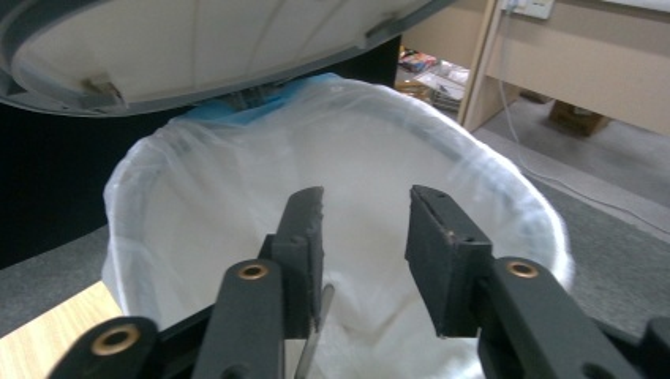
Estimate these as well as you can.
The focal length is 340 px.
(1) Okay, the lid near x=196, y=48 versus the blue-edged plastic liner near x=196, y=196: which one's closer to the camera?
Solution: the lid
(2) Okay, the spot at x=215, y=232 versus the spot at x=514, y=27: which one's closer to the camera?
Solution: the spot at x=215, y=232
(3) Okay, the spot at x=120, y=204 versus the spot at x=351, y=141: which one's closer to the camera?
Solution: the spot at x=120, y=204
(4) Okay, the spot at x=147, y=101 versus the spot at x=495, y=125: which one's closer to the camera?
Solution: the spot at x=147, y=101
